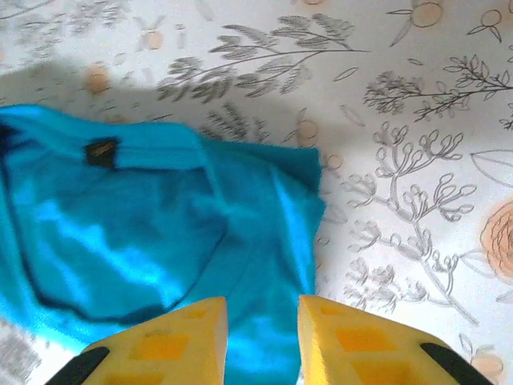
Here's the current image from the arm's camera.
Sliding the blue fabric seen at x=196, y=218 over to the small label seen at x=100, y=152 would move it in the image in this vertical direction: up.
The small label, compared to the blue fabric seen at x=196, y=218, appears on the left side in the image.
